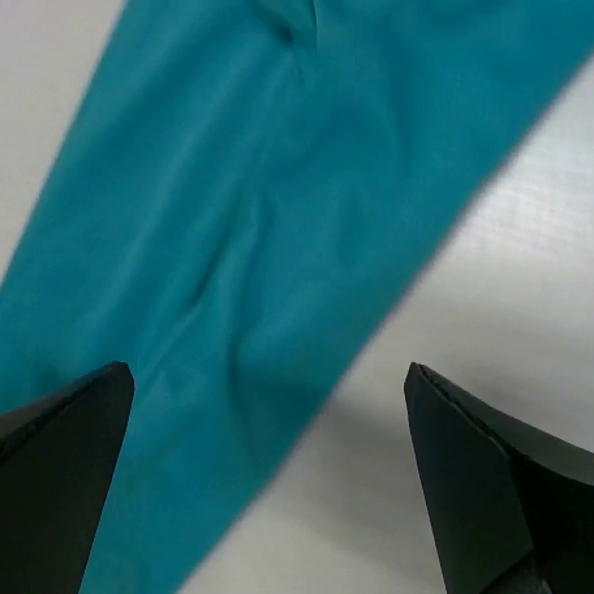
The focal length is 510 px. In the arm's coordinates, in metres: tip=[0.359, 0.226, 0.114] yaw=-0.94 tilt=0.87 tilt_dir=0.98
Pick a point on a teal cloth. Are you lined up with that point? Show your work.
Teal cloth: pixel (270, 159)
Going straight down, the gripper lands at: (353, 340)
Gap right in the picture ~ -0.042 m
Gap up in the picture ~ 0.085 m
Picture right, in the arm's axes = (cos(yaw), sin(yaw)) = (cos(-0.94), sin(-0.94)) = (0.590, -0.808)
Picture up, in the arm's axes = (-sin(yaw), cos(yaw)) = (0.808, 0.590)
Move = gap right * picture right + gap up * picture up = -0.042 * (0.590, -0.808) + 0.085 * (0.808, 0.590) = (0.044, 0.084) m
New position = tip + move = (0.359, 0.226) + (0.044, 0.084) = (0.403, 0.310) m
Length of the move = sqrt(0.044**2 + 0.084**2) = 0.095 m
Lined up (within 0.02 m)? 0.095 >= 0.02, so no
